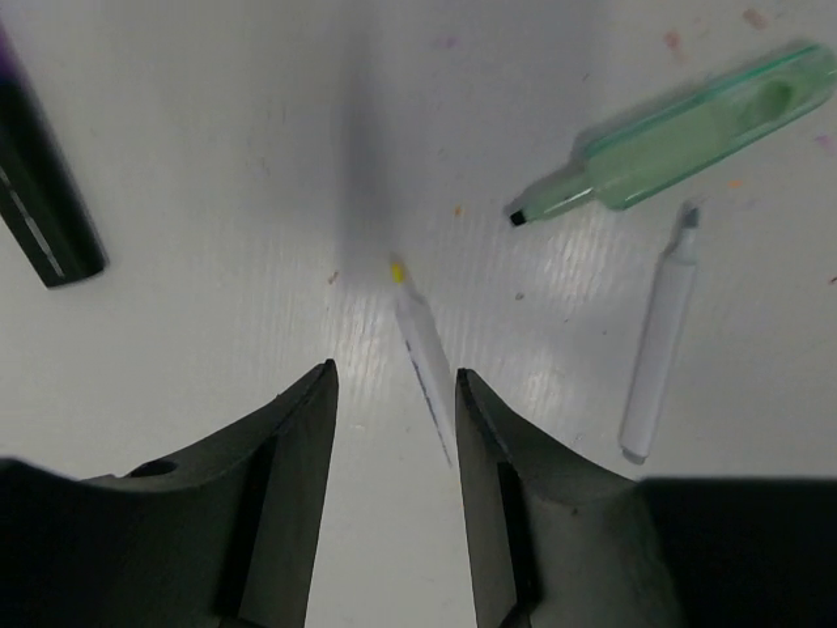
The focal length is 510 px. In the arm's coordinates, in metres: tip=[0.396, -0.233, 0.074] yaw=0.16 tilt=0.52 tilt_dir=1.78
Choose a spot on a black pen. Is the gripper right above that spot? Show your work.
Black pen: pixel (41, 195)
Spot straight below the gripper: (408, 305)
Offset right in the picture ~ -0.134 m
Offset up in the picture ~ 0.045 m
Picture right, in the arm's axes = (cos(yaw), sin(yaw)) = (cos(0.16), sin(0.16)) = (0.987, 0.159)
Picture up, in the arm's axes = (-sin(yaw), cos(yaw)) = (-0.159, 0.987)
Move = offset right * picture right + offset up * picture up = -0.134 * (0.987, 0.159) + 0.045 * (-0.159, 0.987) = (-0.139, 0.023) m
Goal = tip + move = (0.396, -0.233) + (-0.139, 0.023) = (0.257, -0.210) m
Distance to move = sqrt((-0.139)**2 + 0.023**2) = 0.141 m
Lined up (within 0.02 m)? 0.141 >= 0.02, so no
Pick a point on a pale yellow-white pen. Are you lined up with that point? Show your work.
Pale yellow-white pen: pixel (421, 351)
Spot straight below the gripper: (408, 305)
Offset right in the picture ~ 0.006 m
Offset up in the picture ~ -0.021 m
Picture right, in the arm's axes = (cos(yaw), sin(yaw)) = (cos(0.16), sin(0.16)) = (0.987, 0.159)
Picture up, in the arm's axes = (-sin(yaw), cos(yaw)) = (-0.159, 0.987)
Move = offset right * picture right + offset up * picture up = 0.006 * (0.987, 0.159) + (-0.021) * (-0.159, 0.987) = (0.009, -0.020) m
Goal = tip + move = (0.396, -0.233) + (0.009, -0.020) = (0.405, -0.253) m
Distance to move = sqrt(0.009**2 + (-0.020)**2) = 0.022 m
Lined up (within 0.02 m)? 0.022 >= 0.02, so no
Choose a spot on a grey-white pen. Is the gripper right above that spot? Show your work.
Grey-white pen: pixel (657, 348)
Spot straight below the gripper: (408, 305)
Offset right in the picture ~ 0.105 m
Offset up in the picture ~ -0.017 m
Picture right, in the arm's axes = (cos(yaw), sin(yaw)) = (cos(0.16), sin(0.16)) = (0.987, 0.159)
Picture up, in the arm's axes = (-sin(yaw), cos(yaw)) = (-0.159, 0.987)
Move = offset right * picture right + offset up * picture up = 0.105 * (0.987, 0.159) + (-0.017) * (-0.159, 0.987) = (0.106, 0.000) m
Goal = tip + move = (0.396, -0.233) + (0.106, 0.000) = (0.502, -0.233) m
Distance to move = sqrt(0.106**2 + 0.000**2) = 0.106 m
Lined up (within 0.02 m)? 0.106 >= 0.02, so no
